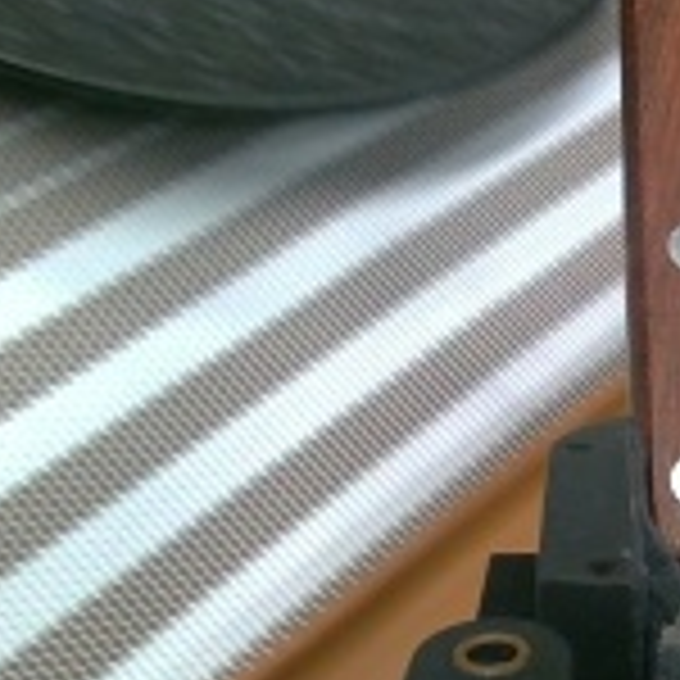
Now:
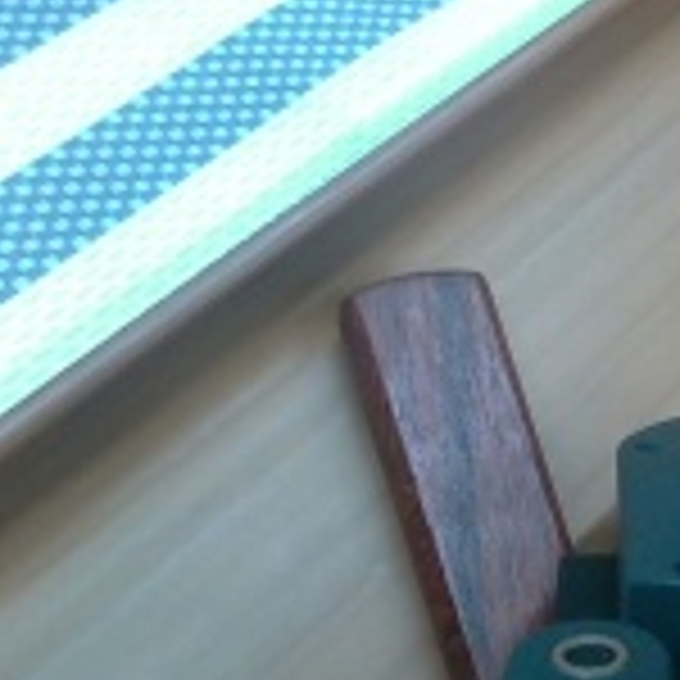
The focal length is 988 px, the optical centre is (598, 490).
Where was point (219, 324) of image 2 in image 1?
[455, 527]
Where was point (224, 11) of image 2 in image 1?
[445, 320]
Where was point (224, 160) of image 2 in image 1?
[444, 416]
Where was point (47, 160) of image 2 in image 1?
[346, 415]
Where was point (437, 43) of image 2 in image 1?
[569, 339]
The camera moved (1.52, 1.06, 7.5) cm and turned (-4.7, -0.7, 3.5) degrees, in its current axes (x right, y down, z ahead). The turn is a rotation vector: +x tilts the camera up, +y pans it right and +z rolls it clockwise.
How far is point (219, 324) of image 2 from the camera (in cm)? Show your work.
In image 1: (455, 527)
Lens distortion: small
Corrected for the turn = (455, 527) rotated by (4.7, 0.7, -3.5) degrees = (467, 454)
Shift in x = 467 - 219 = 248 px
Pixels from centre = 467 - 598 = -131 px
Depth = (focal length × move right - pixels from centre × move ahead) / shift = (988 × 1.52 - (-131) × 7.5) / 248 = (1501.76 - (-982.5)) / 248 = 2484.26 / 248 = 10.0 cm
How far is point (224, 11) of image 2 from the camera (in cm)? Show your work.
In image 1: (445, 320)
Lens distortion: small
Corrected for the turn = (445, 320) rotated by (4.7, 0.7, -3.5) degrees = (442, 245)
Shift in y = 245 - 11 = 234 px
Pixels from centre = 245 - 490 = -245 px
Depth = (focal length × move down - pixels from centre × move ahead) / shift = (988 × 1.06 - (-245) × 7.5) / 234 = (1047.28 - (-1837.5)) / 234 = 2884.78 / 234 = 12.3 cm
